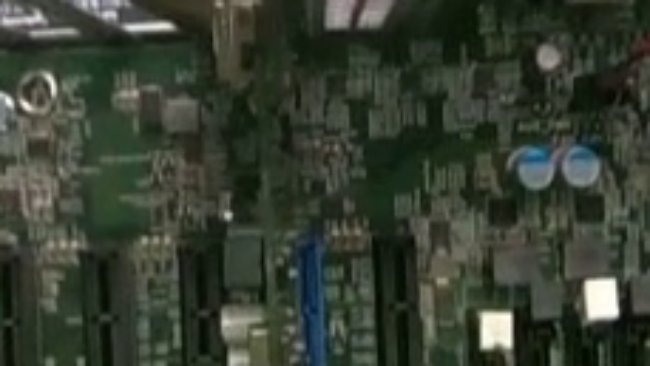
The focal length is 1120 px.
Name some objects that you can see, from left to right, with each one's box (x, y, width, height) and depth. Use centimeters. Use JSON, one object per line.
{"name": "black memory slot", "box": [179, 235, 45, 131], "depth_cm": 23.6}
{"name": "blue capacitor", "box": [511, 145, 48, 48], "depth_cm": 23.2}
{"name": "blue capacitor", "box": [559, 145, 46, 45], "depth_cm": 23.2}

